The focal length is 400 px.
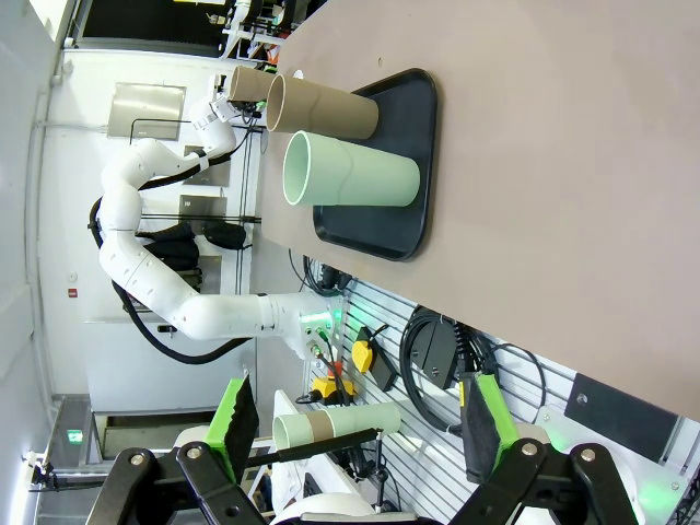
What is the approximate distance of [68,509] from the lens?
7.034ft

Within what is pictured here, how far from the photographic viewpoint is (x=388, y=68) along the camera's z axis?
0.55 metres

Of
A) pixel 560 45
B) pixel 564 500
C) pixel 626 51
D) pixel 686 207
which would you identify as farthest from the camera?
pixel 560 45

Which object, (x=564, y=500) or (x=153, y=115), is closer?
(x=564, y=500)

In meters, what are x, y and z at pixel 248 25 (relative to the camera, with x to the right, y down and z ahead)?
(-0.806, -1.946, 2.596)

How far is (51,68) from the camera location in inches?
109.40

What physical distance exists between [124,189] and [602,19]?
3.362 ft

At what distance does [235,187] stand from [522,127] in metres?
4.01

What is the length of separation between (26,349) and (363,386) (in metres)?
3.85

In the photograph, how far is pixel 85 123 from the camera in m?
3.22

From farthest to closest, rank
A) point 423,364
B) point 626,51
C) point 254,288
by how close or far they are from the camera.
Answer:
point 254,288, point 423,364, point 626,51

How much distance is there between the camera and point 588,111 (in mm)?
282

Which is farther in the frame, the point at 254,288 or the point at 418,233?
the point at 254,288

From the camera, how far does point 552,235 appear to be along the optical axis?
1.076ft

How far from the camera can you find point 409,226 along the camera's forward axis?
20.46 inches

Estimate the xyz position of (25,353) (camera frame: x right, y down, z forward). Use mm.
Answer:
(-3211, 788, 2874)

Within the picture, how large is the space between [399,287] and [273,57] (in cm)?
327.3

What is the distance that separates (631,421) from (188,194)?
414.0 centimetres

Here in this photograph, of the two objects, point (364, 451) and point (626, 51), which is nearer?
point (626, 51)

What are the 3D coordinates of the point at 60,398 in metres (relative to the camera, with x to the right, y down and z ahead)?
(-3.459, 1.484, 3.616)

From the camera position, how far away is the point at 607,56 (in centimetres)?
25.4

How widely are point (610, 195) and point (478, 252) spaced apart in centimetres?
16.4

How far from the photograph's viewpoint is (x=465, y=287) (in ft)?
1.41
